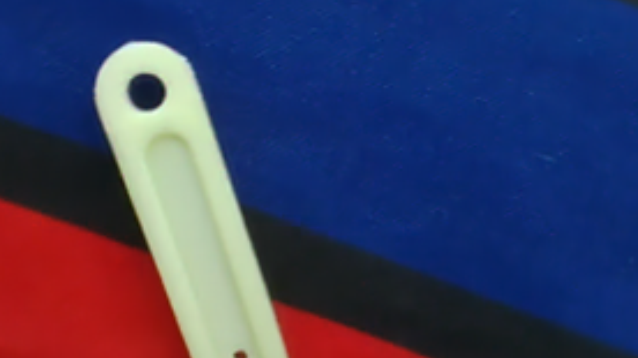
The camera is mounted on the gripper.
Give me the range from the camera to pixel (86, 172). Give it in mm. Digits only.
265
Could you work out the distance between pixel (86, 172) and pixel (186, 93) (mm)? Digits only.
36
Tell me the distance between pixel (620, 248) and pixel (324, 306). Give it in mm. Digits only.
78
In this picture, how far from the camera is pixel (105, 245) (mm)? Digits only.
267
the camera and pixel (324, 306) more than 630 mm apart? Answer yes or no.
no
